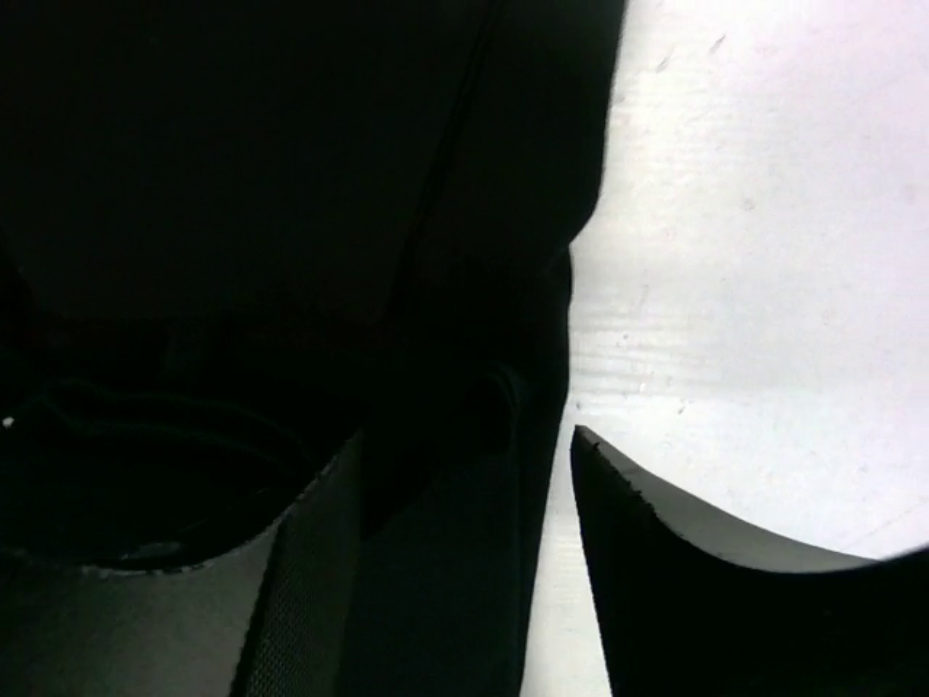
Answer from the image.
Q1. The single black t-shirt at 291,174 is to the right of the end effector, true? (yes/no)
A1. No.

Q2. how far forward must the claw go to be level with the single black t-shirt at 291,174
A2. 4.8 cm in the pointing direction.

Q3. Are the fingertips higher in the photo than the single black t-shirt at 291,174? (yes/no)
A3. No.

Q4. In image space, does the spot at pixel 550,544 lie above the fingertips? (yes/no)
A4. No.

